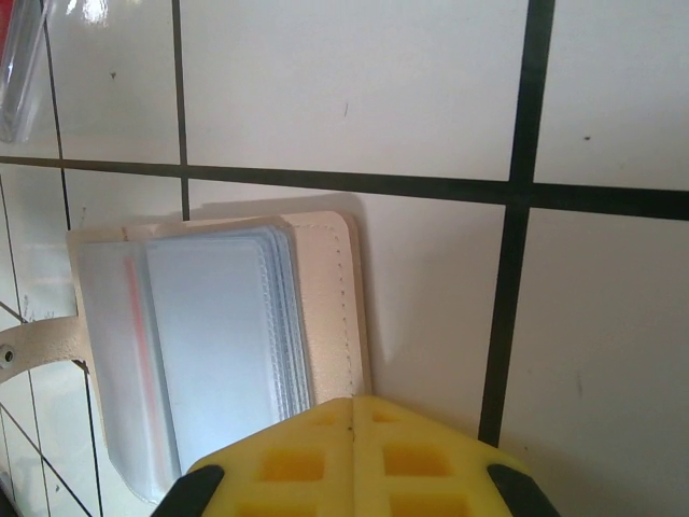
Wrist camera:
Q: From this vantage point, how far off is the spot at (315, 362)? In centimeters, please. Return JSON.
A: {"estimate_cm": 10.0}
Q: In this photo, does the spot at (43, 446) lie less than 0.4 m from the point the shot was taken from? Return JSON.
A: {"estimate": true}
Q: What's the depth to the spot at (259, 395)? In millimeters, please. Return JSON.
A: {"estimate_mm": 109}
